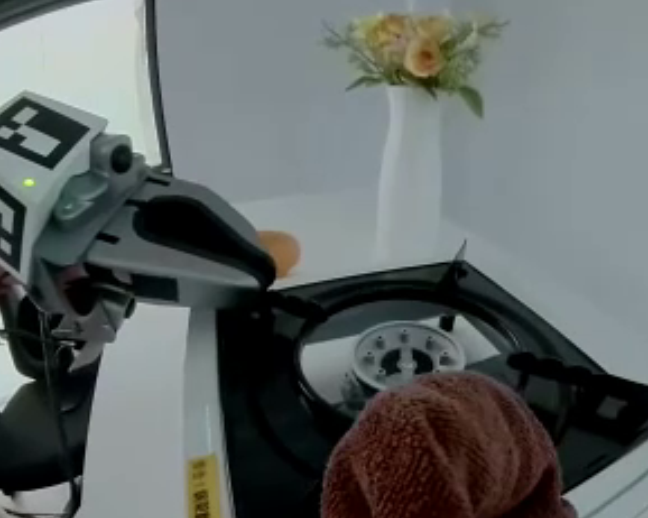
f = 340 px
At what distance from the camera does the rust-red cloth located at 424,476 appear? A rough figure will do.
0.06 meters
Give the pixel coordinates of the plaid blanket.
Not found
